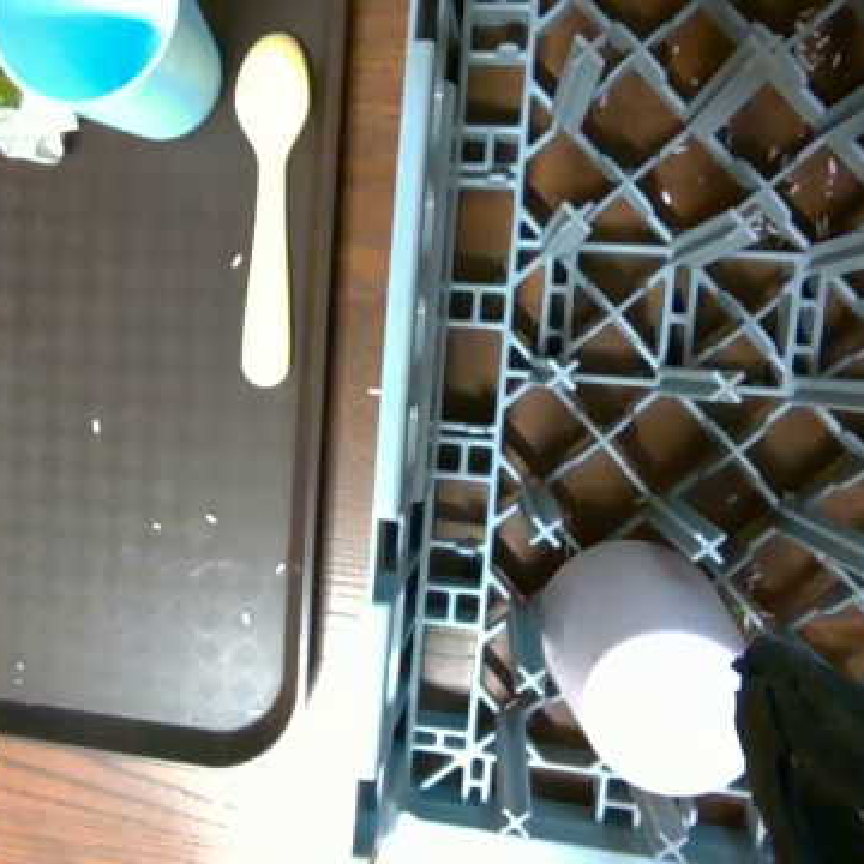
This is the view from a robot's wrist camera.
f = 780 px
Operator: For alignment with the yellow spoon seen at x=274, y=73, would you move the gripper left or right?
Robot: left
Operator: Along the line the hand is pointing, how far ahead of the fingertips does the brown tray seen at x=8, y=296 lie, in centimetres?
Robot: 30.9
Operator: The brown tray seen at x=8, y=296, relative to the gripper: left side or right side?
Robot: left
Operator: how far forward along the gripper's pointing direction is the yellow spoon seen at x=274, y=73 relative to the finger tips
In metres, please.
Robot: 0.313
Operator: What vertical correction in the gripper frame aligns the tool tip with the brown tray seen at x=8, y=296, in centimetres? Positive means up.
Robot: -3.0
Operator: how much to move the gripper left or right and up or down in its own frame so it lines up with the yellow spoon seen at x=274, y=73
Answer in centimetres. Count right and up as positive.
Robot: (-3.4, 7.1)
